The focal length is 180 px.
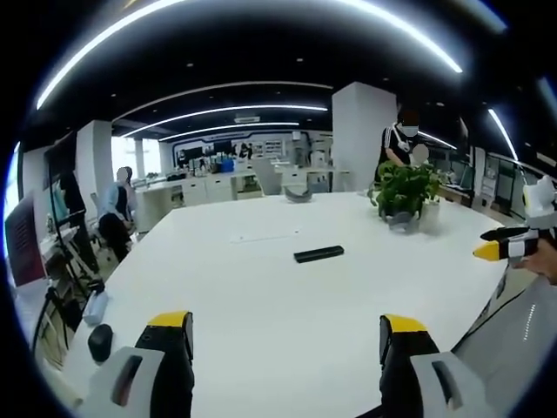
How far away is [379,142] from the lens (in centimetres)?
224.6

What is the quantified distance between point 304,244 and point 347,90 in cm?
263.8

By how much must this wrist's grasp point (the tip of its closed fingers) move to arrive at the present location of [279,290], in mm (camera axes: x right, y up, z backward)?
(-16, -104, -274)

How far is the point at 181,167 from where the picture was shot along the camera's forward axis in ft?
12.80

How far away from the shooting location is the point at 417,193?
648 millimetres

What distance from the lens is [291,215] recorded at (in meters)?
0.85

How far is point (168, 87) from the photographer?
2.05 metres

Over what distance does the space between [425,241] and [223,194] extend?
229.8cm

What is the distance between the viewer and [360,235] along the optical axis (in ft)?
2.08

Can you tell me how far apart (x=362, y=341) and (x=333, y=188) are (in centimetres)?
296.7

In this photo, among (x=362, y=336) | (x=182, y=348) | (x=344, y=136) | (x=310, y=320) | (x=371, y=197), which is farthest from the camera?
(x=344, y=136)

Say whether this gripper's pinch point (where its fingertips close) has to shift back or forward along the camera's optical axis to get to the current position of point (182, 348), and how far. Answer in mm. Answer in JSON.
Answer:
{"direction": "back", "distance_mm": 62}

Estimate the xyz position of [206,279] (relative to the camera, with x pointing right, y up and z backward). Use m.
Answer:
(-0.210, -0.148, -0.427)

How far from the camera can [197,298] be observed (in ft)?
1.19

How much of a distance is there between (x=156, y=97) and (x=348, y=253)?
3.98 meters

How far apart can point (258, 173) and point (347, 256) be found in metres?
1.23

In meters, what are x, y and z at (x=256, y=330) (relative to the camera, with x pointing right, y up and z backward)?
(-0.058, -0.197, -0.293)

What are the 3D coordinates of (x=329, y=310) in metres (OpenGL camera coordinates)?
(0.083, -0.176, -0.333)

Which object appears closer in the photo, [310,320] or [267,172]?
[310,320]

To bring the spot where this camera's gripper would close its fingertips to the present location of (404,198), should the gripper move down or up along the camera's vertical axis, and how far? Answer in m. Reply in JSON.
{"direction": "up", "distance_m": 0.149}

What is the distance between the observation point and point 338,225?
0.72 meters

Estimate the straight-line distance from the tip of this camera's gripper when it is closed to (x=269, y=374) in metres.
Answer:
0.20

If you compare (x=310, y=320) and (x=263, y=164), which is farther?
(x=263, y=164)

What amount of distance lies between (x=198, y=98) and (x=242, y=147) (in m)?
1.89

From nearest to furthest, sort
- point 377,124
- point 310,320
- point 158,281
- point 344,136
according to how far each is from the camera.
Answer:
point 310,320 < point 158,281 < point 377,124 < point 344,136

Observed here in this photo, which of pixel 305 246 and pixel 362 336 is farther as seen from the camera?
pixel 305 246

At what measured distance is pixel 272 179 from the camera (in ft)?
5.50
